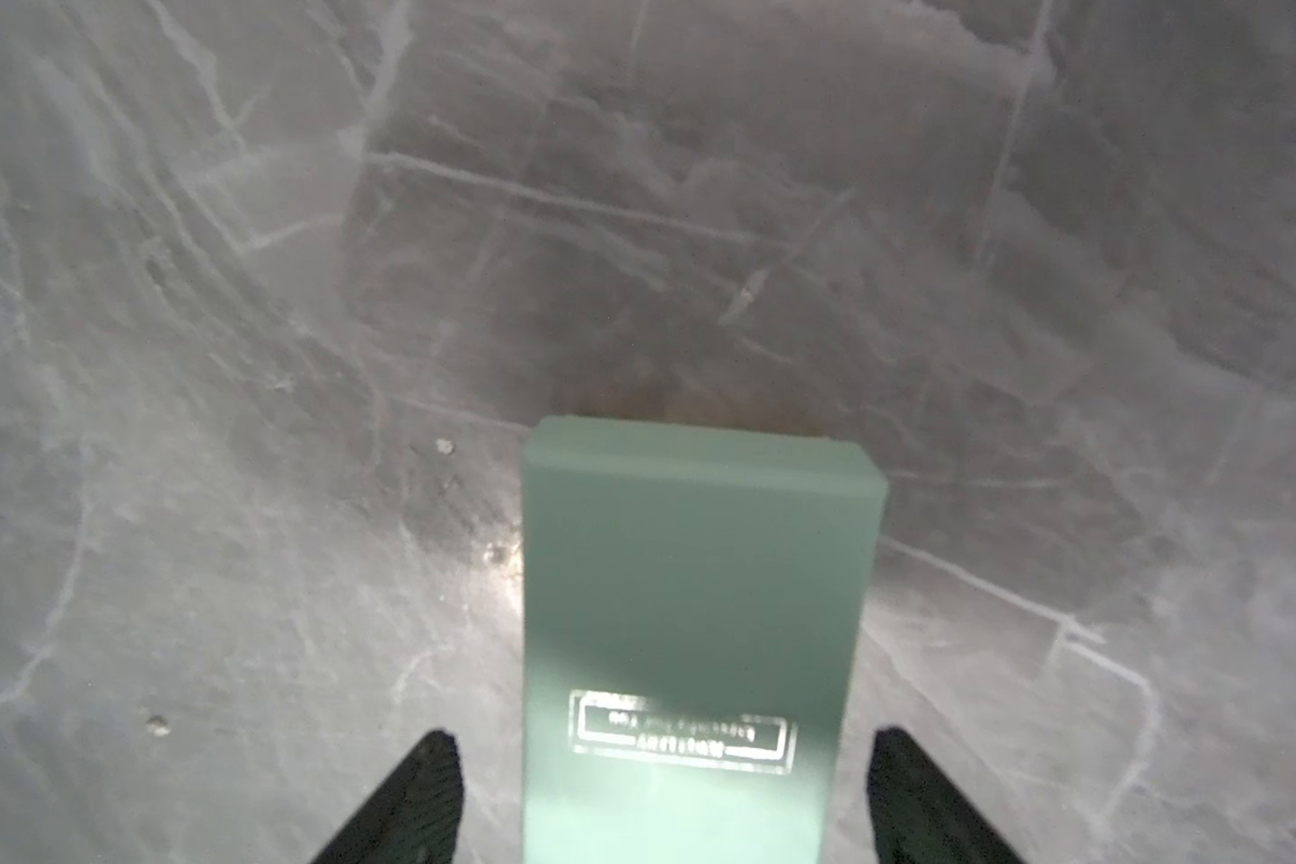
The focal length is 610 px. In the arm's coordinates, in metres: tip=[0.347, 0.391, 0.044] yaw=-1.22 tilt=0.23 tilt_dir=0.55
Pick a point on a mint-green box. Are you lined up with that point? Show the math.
Mint-green box: at (690, 605)
Spot straight below the gripper: (648, 768)
Gap right in the image ≈ 0.006 m
Gap up in the image ≈ 0.027 m
Image right, in the arm's axes = (cos(yaw), sin(yaw)) = (cos(-1.22), sin(-1.22)) = (0.344, -0.939)
Image up, in the arm's axes = (-sin(yaw), cos(yaw)) = (0.939, 0.344)
Move = gap right · image right + gap up · image up = 0.006 · (0.344, -0.939) + 0.027 · (0.939, 0.344) = (0.027, 0.004) m
Target = tip + move = (0.347, 0.391) + (0.027, 0.004) = (0.374, 0.395) m
Length of the move = √(0.027² + 0.004²) = 0.027 m
Lined up (within 0.02 m)? 0.027 ≥ 0.02, so no
